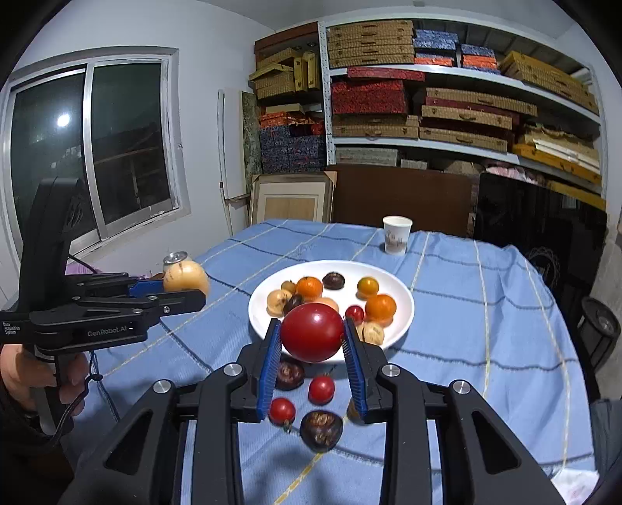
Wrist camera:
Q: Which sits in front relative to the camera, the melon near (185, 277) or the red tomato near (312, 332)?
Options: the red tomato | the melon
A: the red tomato
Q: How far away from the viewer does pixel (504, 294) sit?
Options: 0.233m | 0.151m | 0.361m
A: 0.361m
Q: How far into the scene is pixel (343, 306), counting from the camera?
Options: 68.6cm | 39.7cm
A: 39.7cm
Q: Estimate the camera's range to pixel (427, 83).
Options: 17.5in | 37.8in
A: 37.8in
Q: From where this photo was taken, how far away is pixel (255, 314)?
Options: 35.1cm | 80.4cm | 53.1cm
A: 35.1cm
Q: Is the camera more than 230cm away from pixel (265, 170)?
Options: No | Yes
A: No
